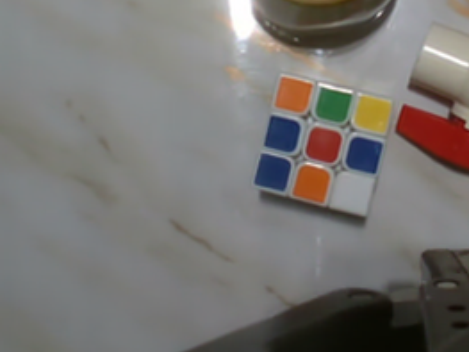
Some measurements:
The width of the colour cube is 0.053 m.
